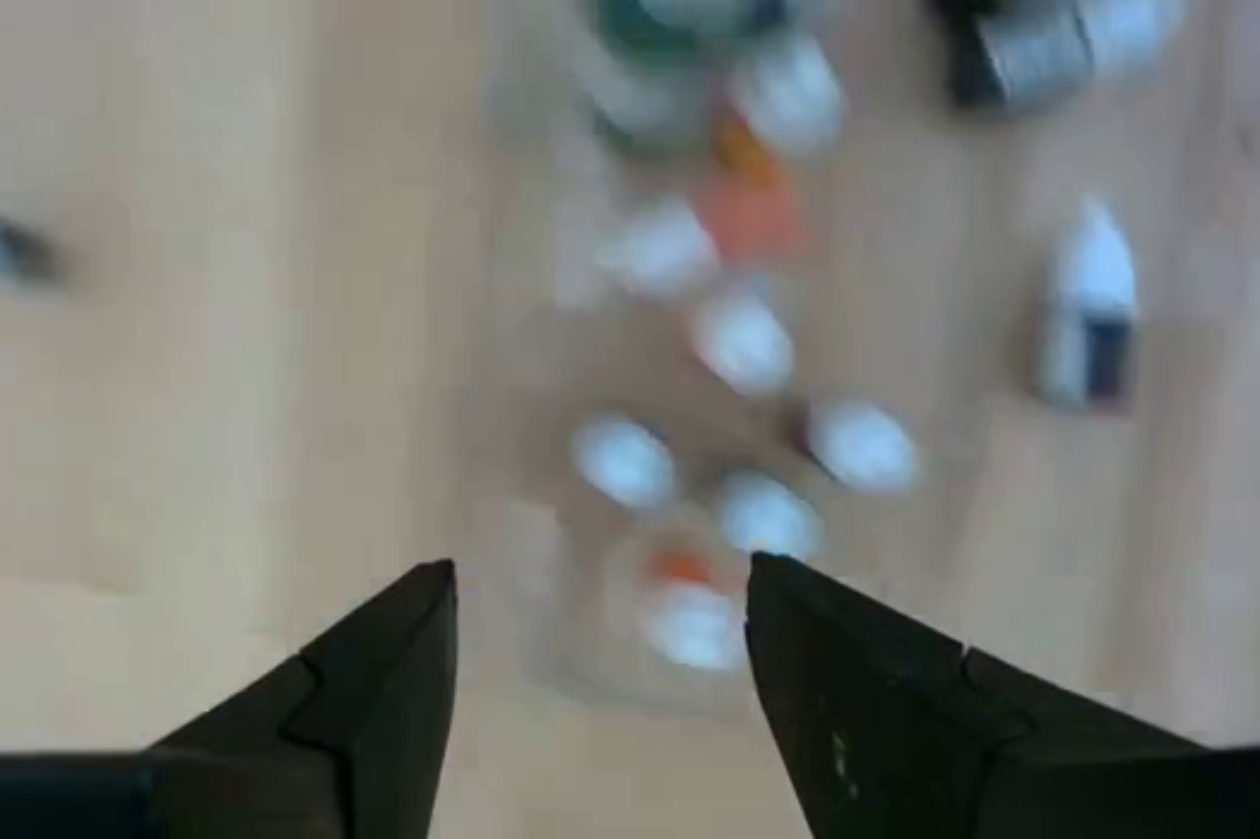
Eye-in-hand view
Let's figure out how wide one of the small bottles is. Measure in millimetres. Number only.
30
